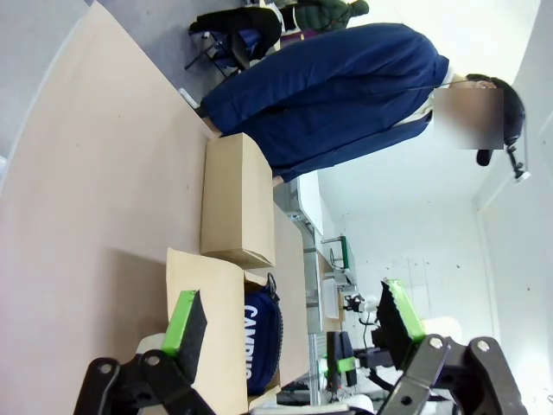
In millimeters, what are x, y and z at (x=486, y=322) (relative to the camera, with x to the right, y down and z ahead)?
(2449, 1288, 2906)

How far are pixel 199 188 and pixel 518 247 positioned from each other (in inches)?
127.56

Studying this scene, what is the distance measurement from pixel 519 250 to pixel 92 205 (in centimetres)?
341.5

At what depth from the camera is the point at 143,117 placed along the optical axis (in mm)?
443

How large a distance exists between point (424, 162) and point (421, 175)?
20.7 cm

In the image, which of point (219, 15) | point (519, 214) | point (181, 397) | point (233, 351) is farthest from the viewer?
point (519, 214)

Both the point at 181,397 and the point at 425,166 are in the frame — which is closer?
the point at 181,397

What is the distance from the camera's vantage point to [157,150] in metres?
0.474

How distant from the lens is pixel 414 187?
11.998ft

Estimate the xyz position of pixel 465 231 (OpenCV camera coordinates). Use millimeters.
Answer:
(2424, 246, 3515)

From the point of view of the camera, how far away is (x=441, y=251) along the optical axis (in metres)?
3.559

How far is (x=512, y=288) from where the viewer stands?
2510 millimetres

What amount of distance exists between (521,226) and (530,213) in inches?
8.55

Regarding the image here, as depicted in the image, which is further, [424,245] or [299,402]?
[424,245]

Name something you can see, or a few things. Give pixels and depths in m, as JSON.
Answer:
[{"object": "pouch", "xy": [260, 333], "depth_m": 0.595}, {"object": "box", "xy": [235, 194], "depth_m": 0.564}]

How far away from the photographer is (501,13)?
1.799 meters

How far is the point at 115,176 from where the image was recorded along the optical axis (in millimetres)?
376

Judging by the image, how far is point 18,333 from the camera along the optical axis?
20.6cm
